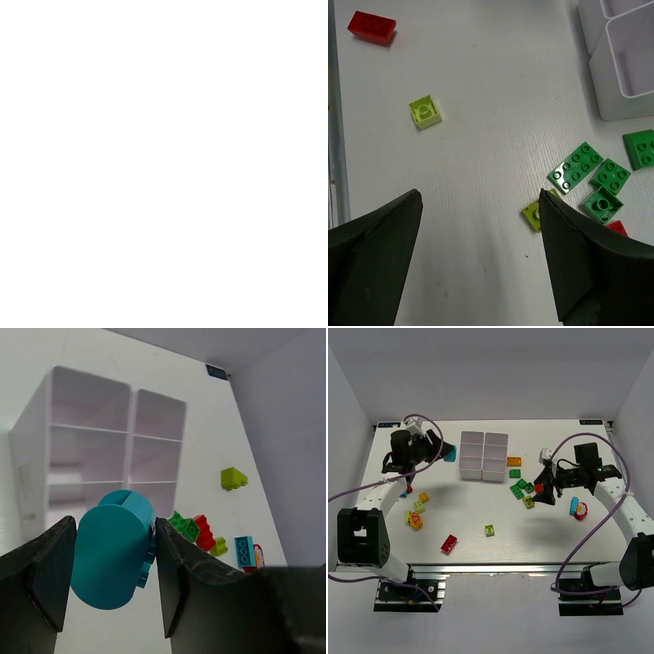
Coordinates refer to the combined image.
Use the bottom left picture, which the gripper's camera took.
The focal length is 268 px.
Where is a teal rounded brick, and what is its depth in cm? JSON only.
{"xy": [115, 555], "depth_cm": 14.3}
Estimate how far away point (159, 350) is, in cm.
58.0
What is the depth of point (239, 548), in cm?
58.1
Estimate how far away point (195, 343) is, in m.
0.608
